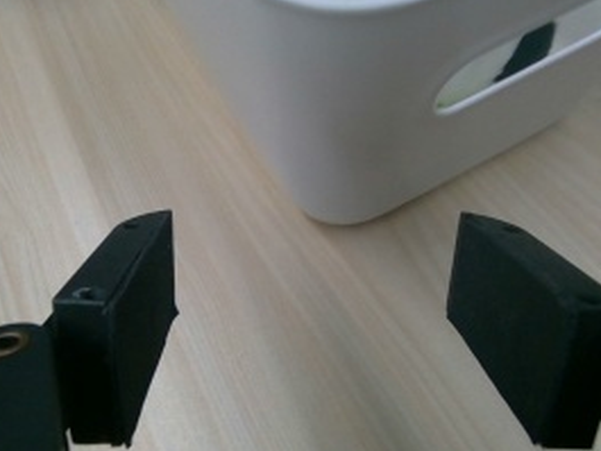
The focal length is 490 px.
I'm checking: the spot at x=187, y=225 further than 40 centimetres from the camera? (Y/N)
N.

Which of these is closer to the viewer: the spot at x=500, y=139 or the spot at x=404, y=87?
The spot at x=404, y=87.

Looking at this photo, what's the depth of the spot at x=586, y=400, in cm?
Approximately 7.4 centimetres.

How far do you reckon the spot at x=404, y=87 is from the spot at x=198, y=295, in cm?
Approximately 14.1 centimetres.

